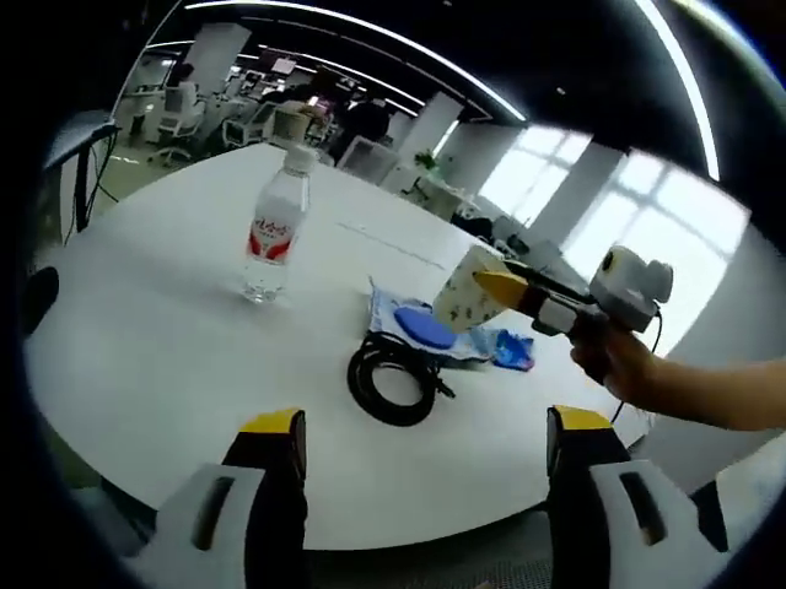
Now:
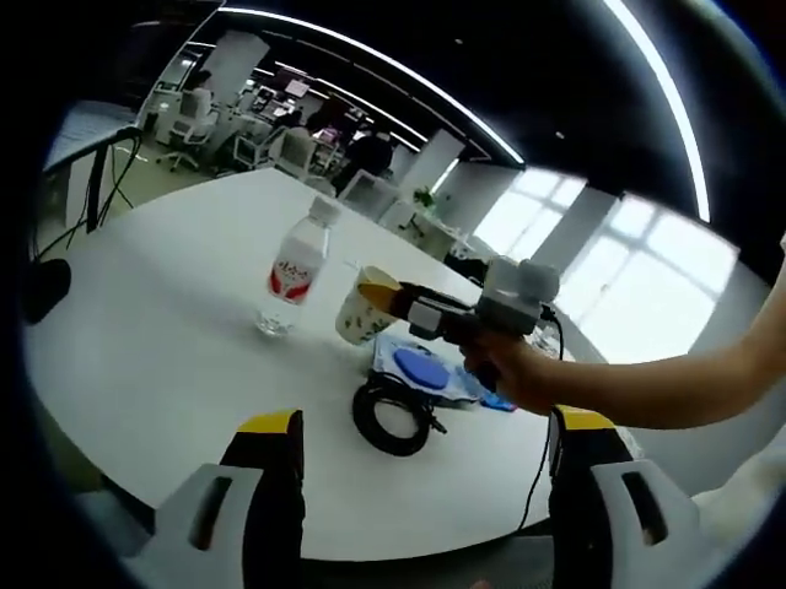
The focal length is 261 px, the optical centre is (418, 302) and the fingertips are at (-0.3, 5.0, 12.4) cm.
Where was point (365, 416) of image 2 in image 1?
[362, 384]
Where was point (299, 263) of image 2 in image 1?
[276, 219]
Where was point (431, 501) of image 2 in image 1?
[440, 476]
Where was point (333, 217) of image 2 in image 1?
[311, 165]
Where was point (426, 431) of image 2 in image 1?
[432, 396]
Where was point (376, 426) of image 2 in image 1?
[375, 394]
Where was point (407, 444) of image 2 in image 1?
[410, 412]
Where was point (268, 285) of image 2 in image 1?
[248, 249]
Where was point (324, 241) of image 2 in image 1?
[303, 191]
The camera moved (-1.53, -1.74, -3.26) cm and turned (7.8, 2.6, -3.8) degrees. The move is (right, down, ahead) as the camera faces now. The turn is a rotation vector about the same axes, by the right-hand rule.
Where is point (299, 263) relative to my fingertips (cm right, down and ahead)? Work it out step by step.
In image 1: (276, 219)
Lens distortion: too large to triangulate
Estimated depth ≈ 24.5 cm
Right of the camera ≈ -12.2 cm
Down from the camera ≈ -4.0 cm
From the fingertips = (right, down, depth) - fingertips = (-12.2, -4.0, 24.5) - (-0.3, 5.0, 12.4) = (-11.9, -9.0, 12.1) cm
Between the fingers? no
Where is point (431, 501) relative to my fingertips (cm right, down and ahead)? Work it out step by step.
In image 1: (440, 476)
Lens distortion: too large to triangulate
Estimated depth ≈ 22.7 cm
Right of the camera ≈ 1.5 cm
Down from the camera ≈ 22.1 cm
From the fingertips = (right, down, depth) - fingertips = (1.5, 22.1, 22.7) - (-0.3, 5.0, 12.4) = (1.8, 17.1, 10.3) cm
Between the fingers? no
